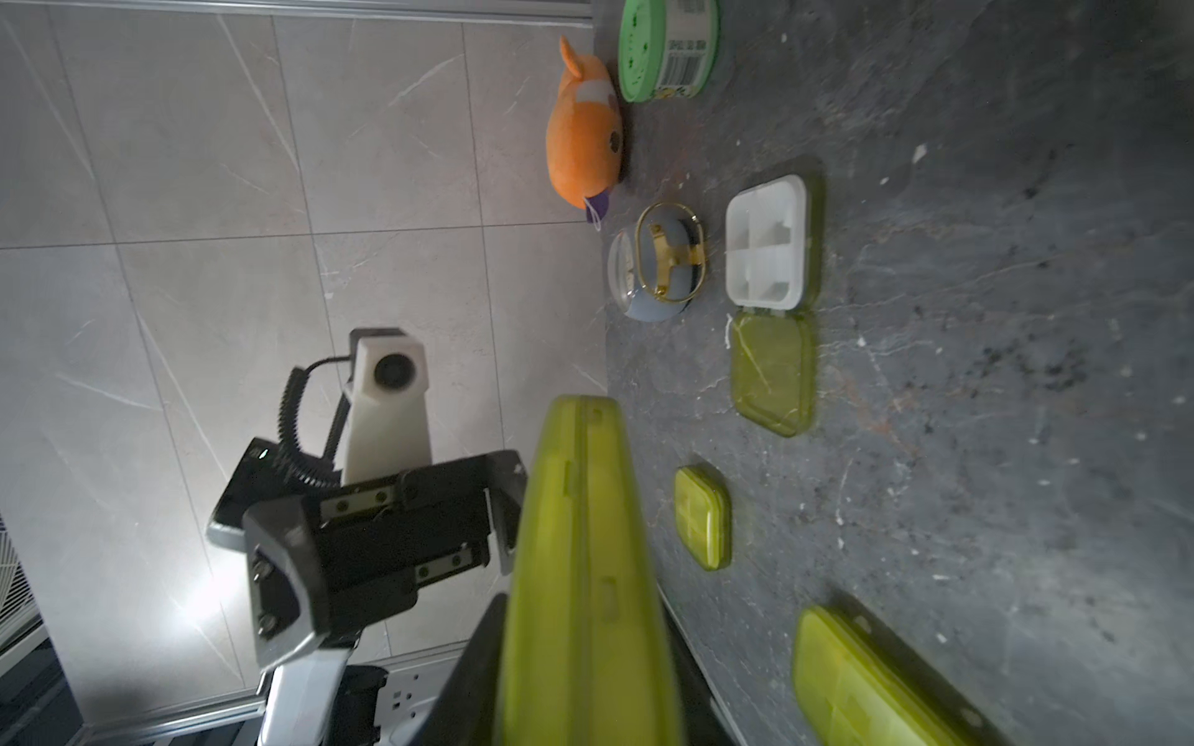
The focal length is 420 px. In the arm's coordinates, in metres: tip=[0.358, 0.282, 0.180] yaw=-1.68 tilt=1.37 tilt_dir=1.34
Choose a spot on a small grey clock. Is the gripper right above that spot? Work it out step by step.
Small grey clock: pixel (660, 268)
Where the gripper would land: (1129, 518)
Gap right in the image ≈ -0.260 m
Gap up in the image ≈ 0.041 m
Image right, in the arm's axes = (cos(yaw), sin(yaw)) = (cos(-1.68), sin(-1.68)) = (-0.109, -0.994)
Image up, in the arm's axes = (-sin(yaw), cos(yaw)) = (0.994, -0.109)
Move = gap right · image right + gap up · image up = -0.260 · (-0.109, -0.994) + 0.041 · (0.994, -0.109) = (0.069, 0.254) m
Goal = tip + move = (0.358, 0.282) + (0.069, 0.254) = (0.427, 0.536) m
Distance to move = √(0.069² + 0.254²) = 0.263 m
Lined up (within 0.02 m)? 0.263 ≥ 0.02, so no
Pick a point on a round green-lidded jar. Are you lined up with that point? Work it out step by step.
Round green-lidded jar: pixel (666, 48)
Where the gripper would land: (1129, 518)
Gap right in the image ≈ -0.252 m
Gap up in the image ≈ 0.181 m
Image right, in the arm's axes = (cos(yaw), sin(yaw)) = (cos(-1.68), sin(-1.68)) = (-0.109, -0.994)
Image up, in the arm's axes = (-sin(yaw), cos(yaw)) = (0.994, -0.109)
Move = gap right · image right + gap up · image up = -0.252 · (-0.109, -0.994) + 0.181 · (0.994, -0.109) = (0.207, 0.231) m
Goal = tip + move = (0.358, 0.282) + (0.207, 0.231) = (0.565, 0.513) m
Distance to move = √(0.207² + 0.231²) = 0.310 m
Lined up (within 0.02 m)? 0.310 ≥ 0.02, so no
